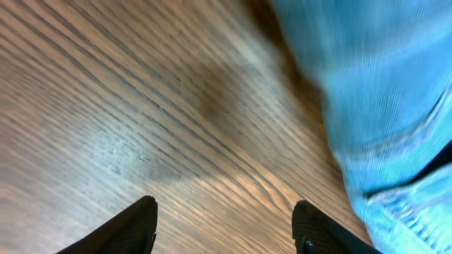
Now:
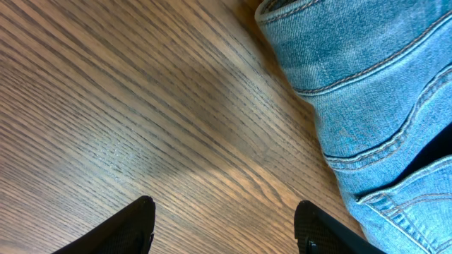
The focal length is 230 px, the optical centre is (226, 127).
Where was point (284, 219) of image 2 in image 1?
hidden
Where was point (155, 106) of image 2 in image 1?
[159, 104]
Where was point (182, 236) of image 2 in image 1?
[184, 241]
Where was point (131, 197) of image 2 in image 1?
[130, 200]
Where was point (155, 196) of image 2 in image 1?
[156, 199]
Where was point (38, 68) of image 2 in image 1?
[29, 57]
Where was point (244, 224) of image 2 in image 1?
[250, 231]
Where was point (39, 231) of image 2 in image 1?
[32, 231]
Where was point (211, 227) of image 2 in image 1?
[215, 234]
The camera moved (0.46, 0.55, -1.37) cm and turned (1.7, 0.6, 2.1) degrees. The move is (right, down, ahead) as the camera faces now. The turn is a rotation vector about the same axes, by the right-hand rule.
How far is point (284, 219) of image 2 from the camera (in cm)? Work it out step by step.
Match in image 1: hidden, so can't triangulate
Estimated depth ≈ 18.5 cm
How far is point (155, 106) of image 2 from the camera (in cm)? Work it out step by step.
Match in image 1: (159, 104)
Lens distortion: small
Corrected for the turn = (159, 104) rotated by (-1.7, -0.6, -2.1) degrees = (156, 113)
Parallax in y = 113 - 106 = 7 px, too small to triangulate
Estimated depth ≈ 14.2 cm
